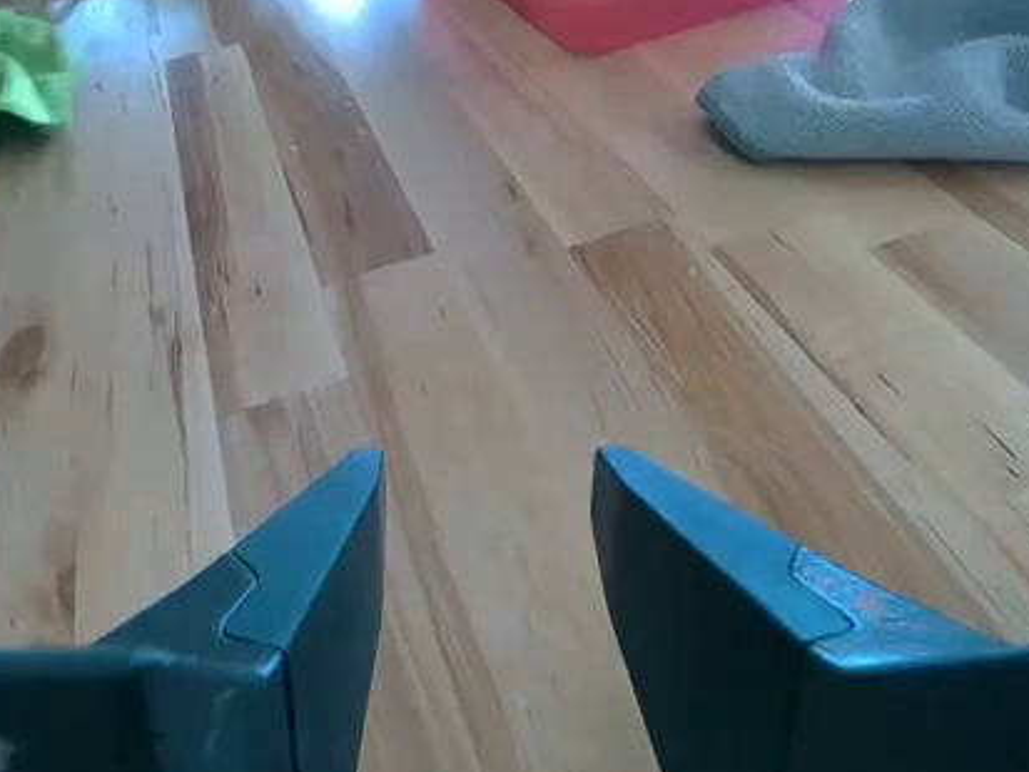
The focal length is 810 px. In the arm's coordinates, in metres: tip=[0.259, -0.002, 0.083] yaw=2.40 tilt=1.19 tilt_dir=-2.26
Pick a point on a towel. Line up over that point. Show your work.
Towel: pixel (1015, 53)
Going straight down, the gripper lands at: (530, 757)
Gap right in the image ≈ 0.201 m
Gap up in the image ≈ 0.218 m
Image right, in the arm's axes = (cos(yaw), sin(yaw)) = (cos(2.40), sin(2.40)) = (-0.737, 0.675)
Image up, in the arm's axes = (-sin(yaw), cos(yaw)) = (-0.675, -0.737)
Move = gap right × image right + gap up × image up = 0.201 × (-0.737, 0.675) + 0.218 × (-0.675, -0.737) = (-0.295, -0.025) m
Target = tip + move = (0.259, -0.002) + (-0.295, -0.025) = (-0.036, -0.027) m
Distance to move = √((-0.295)² + (-0.025)²) = 0.296 m
Lined up before the move (within 0.02 m)? 0.296 ≥ 0.02, so no
